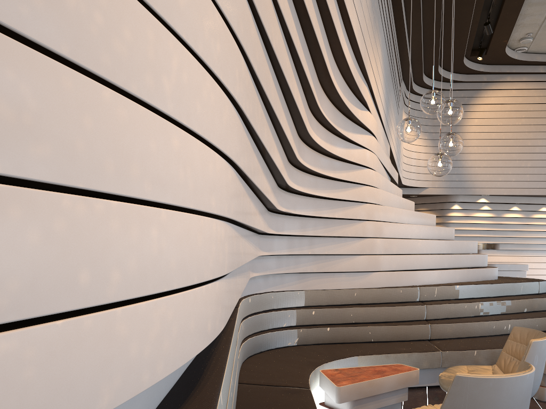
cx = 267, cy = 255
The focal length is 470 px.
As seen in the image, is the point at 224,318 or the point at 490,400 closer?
the point at 224,318

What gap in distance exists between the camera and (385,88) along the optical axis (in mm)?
6001

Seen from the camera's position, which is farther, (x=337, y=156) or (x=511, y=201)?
(x=511, y=201)

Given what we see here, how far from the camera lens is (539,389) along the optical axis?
164 inches

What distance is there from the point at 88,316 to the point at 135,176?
0.87 feet

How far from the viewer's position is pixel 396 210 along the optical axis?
544 cm

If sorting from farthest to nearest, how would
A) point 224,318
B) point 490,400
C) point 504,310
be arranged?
point 504,310, point 490,400, point 224,318

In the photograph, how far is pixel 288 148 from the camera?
3068 millimetres

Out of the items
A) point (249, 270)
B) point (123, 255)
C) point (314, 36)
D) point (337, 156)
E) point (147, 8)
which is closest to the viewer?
point (123, 255)

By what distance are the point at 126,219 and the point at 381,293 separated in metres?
4.47

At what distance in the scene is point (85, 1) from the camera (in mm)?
696

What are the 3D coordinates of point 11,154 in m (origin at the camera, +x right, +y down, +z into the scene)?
(-0.31, -0.12, 0.58)

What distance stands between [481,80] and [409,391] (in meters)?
10.4

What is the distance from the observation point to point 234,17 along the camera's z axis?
1.37 meters

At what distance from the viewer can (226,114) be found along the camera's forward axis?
1.36 metres

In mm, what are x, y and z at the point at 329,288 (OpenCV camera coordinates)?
(633, 342, 4778)

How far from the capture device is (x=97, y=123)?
0.73 metres

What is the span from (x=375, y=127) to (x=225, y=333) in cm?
345

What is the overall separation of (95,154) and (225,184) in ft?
2.27

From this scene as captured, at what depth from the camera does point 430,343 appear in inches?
187

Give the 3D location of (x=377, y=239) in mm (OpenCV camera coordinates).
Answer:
(1177, -170, 5021)

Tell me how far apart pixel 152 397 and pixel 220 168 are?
25.7 inches

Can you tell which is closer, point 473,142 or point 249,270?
point 249,270
